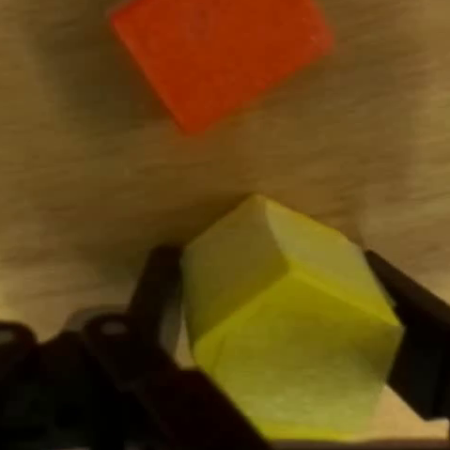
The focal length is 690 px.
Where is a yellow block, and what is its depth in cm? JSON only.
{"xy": [298, 346], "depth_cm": 12.8}
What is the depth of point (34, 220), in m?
0.159
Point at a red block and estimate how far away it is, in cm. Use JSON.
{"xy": [222, 26], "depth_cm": 12.3}
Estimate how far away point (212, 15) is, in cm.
12.2
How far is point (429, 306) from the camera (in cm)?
13.1
